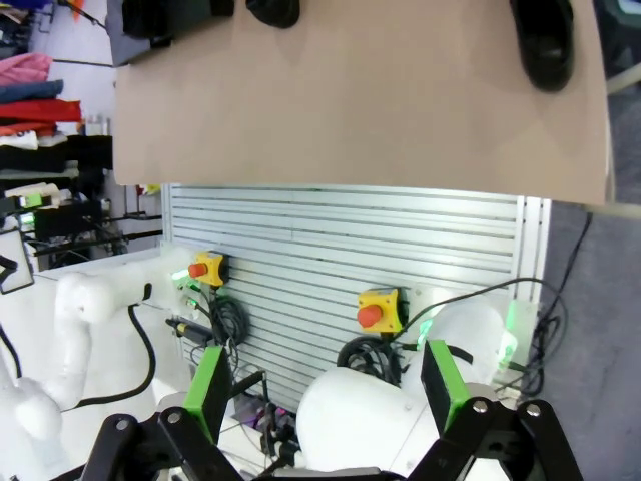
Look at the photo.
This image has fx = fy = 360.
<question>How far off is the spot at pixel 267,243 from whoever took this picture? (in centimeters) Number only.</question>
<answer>87.1</answer>
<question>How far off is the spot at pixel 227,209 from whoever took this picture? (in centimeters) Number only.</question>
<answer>92.9</answer>
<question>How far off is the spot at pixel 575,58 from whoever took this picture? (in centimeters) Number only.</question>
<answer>35.0</answer>
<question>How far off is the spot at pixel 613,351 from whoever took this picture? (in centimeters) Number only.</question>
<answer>103.1</answer>
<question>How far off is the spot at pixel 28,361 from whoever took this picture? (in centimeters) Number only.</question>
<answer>88.2</answer>
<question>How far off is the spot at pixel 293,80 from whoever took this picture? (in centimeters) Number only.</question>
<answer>59.4</answer>
